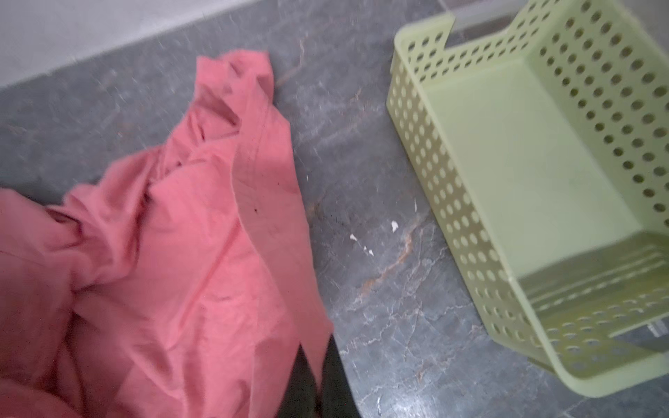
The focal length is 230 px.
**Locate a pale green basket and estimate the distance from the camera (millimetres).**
(434, 162), 218 mm

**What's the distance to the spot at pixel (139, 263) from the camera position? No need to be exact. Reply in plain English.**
The picture puts the spot at pixel (139, 263) at a depth of 259 mm.

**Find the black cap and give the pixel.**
I can't spot any black cap.

